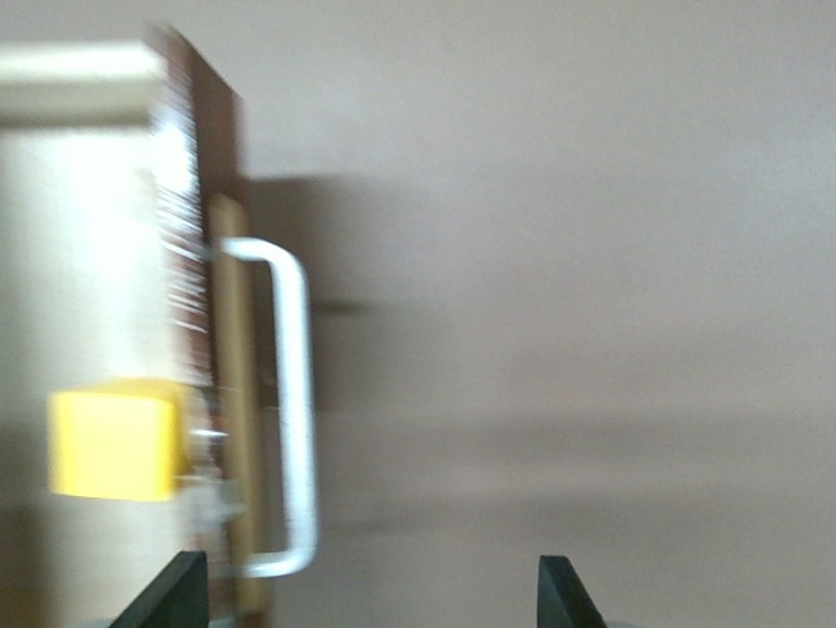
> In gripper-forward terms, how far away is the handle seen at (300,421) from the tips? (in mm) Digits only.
108
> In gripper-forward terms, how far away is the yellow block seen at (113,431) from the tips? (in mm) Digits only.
74
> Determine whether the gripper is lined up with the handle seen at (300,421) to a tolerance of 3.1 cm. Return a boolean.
False
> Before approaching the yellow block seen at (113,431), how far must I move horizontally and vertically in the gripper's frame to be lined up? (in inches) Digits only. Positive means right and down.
[-4.5, -0.9]
